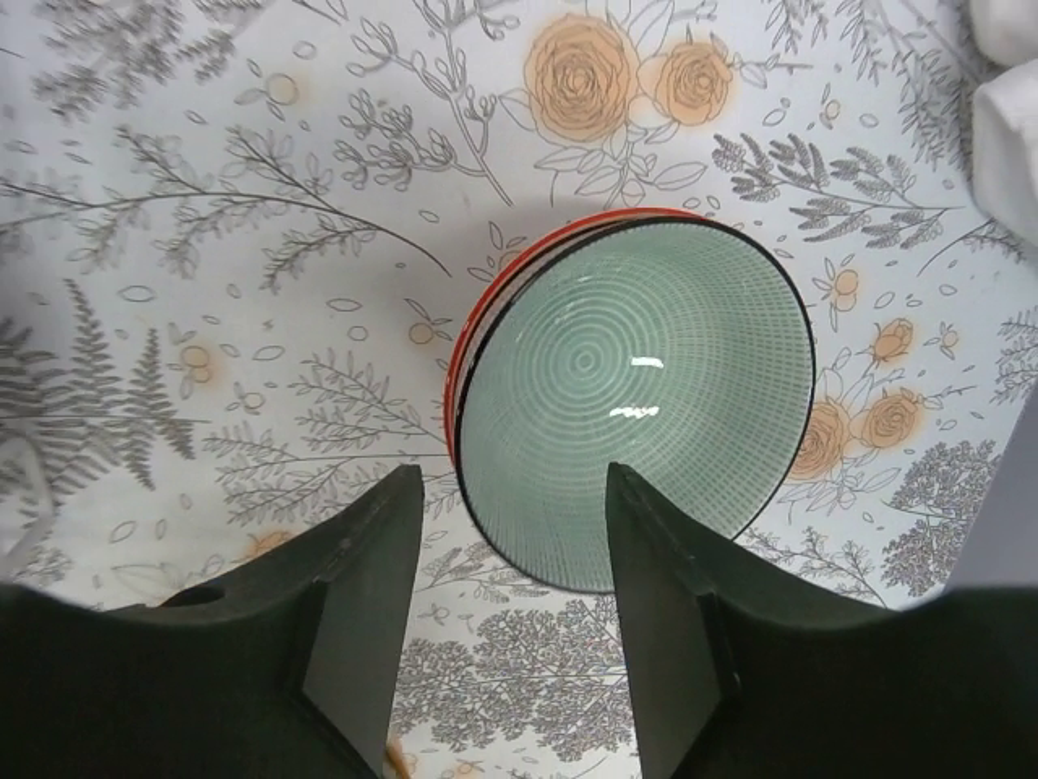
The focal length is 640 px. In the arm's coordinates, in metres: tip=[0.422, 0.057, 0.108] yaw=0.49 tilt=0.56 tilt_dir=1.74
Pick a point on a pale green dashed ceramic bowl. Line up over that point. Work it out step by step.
Pale green dashed ceramic bowl: at (646, 344)
Where the gripper would land: (465, 361)
Error right in the image ≈ 0.059 m
Error up in the image ≈ 0.011 m
Image right, in the arm's axes = (cos(yaw), sin(yaw)) = (cos(0.49), sin(0.49)) = (0.882, 0.471)
Image up, in the arm's axes = (-sin(yaw), cos(yaw)) = (-0.471, 0.882)
Move = error right · image right + error up · image up = 0.059 · (0.882, 0.471) + 0.011 · (-0.471, 0.882) = (0.047, 0.037) m
Target = tip + move = (0.422, 0.057) + (0.047, 0.037) = (0.469, 0.094) m
Length of the move = √(0.047² + 0.037²) = 0.060 m
Lined up before the move (within 0.02 m)? 0.060 ≥ 0.02, so no
